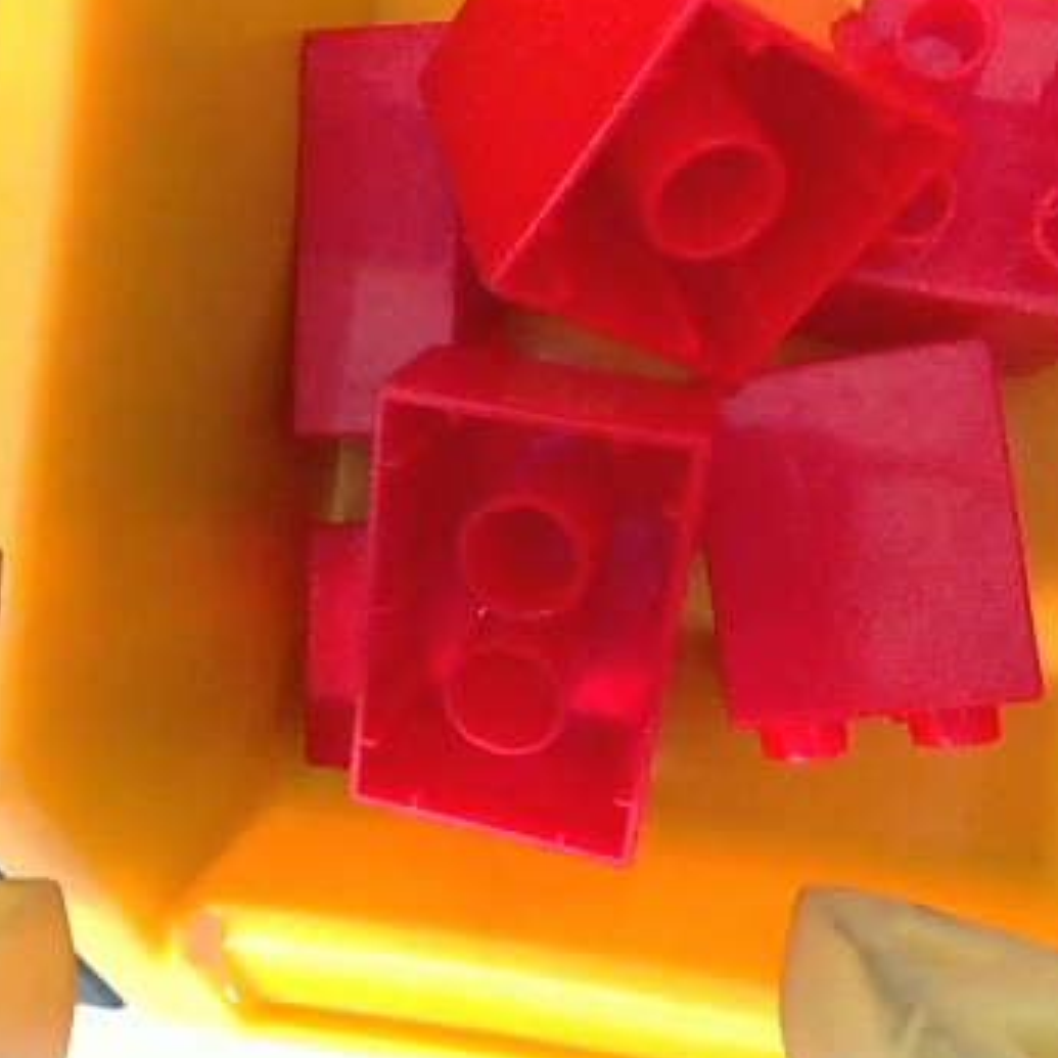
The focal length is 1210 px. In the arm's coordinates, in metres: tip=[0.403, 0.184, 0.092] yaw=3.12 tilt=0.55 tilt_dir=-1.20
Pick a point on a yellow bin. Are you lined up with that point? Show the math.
Yellow bin: pixel (142, 387)
Going straight down, the gripper lands at: (521, 819)
Error right in the picture ≈ -0.029 m
Error up in the picture ≈ 0.046 m
Picture right, in the arm's axes = (cos(yaw), sin(yaw)) = (cos(3.12), sin(3.12)) = (-1.000, 0.022)
Picture up, in the arm's axes = (-sin(yaw), cos(yaw)) = (-0.022, -1.000)
Move = error right × picture right + error up × picture up = -0.029 × (-1.000, 0.022) + 0.046 × (-0.022, -1.000) = (0.028, -0.047) m
Goal = tip + move = (0.403, 0.184) + (0.028, -0.047) = (0.431, 0.137) m
Distance to move = √(0.028² + (-0.047)²) = 0.055 m
Lined up (within 0.02 m)? 0.055 ≥ 0.02, so no
